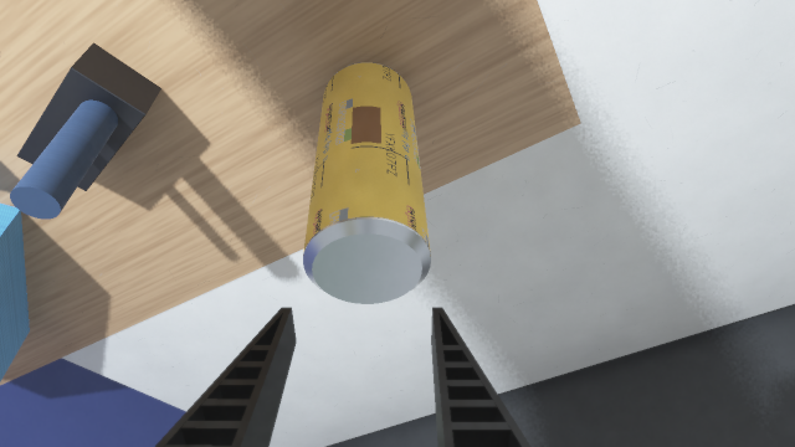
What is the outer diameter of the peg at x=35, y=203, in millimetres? 19 mm
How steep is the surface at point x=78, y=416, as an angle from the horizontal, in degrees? 90°
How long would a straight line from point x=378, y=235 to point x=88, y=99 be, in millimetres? 184 mm
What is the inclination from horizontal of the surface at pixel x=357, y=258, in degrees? 0°
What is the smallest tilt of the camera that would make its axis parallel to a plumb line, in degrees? 45°
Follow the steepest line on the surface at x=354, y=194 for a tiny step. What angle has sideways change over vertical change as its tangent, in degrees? 0°
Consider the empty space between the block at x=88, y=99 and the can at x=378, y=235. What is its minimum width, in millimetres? 93 mm
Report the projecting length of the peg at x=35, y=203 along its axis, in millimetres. 70 mm
